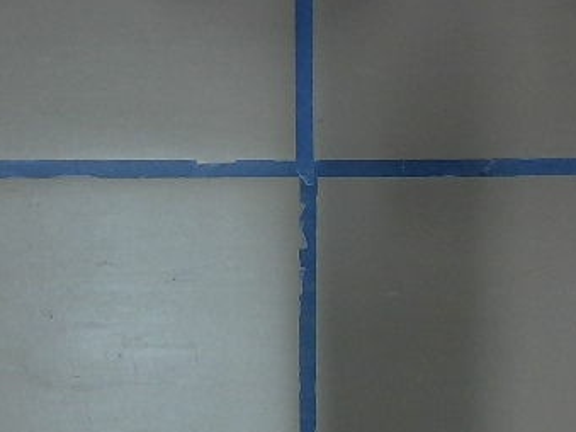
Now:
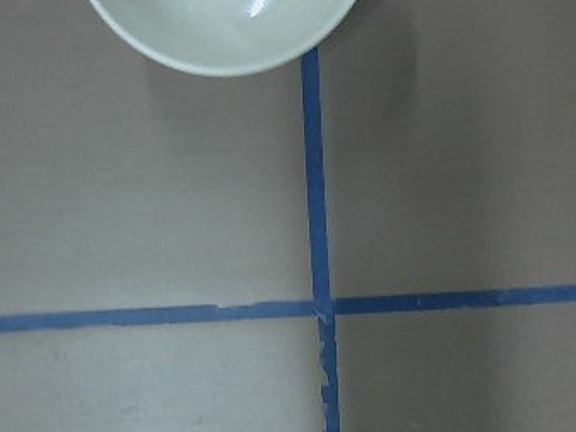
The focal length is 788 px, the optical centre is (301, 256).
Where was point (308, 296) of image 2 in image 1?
[290, 156]
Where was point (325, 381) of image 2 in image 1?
[304, 245]
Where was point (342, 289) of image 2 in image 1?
[326, 151]
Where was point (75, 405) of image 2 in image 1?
[47, 257]
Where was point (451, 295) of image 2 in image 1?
[436, 162]
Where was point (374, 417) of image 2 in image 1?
[351, 284]
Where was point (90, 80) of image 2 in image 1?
out of view
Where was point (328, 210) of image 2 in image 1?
[316, 66]
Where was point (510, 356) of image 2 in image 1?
[492, 228]
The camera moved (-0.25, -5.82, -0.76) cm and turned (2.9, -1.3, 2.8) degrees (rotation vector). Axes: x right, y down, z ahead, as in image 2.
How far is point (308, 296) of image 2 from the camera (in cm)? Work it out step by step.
In image 1: (290, 156)
Lens distortion: small
With the camera's turn undone = (290, 156) rotated by (-2.9, 1.3, -2.8) degrees = (304, 197)
Shift in y = 197 − 296 = -99 px
Pixels from centre = 197 − 256 = -59 px
Depth = (focal length × move down − pixels from centre × move ahead) ÷ shift = (788 × (-5.82) − (-59) × (-0.76)) ÷ (-99) = (-4586.16 − 44.84) ÷ (-99) = -4631 ÷ (-99) = 46.8 cm
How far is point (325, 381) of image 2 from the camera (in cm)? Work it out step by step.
In image 1: (304, 245)
Lens distortion: small
With the camera's turn undone = (304, 245) rotated by (-2.9, 1.3, -2.8) degrees = (322, 284)
Shift in y = 284 − 381 = -97 px
Pixels from centre = 284 − 256 = 28 px
Depth = (focal length × move down − pixels from centre × move ahead) ÷ shift = (788 × (-5.82) − 28 × (-0.76)) ÷ (-97) = (-4586.16 − (-21.28)) ÷ (-97) = -4564.88 ÷ (-97) = 47.1 cm
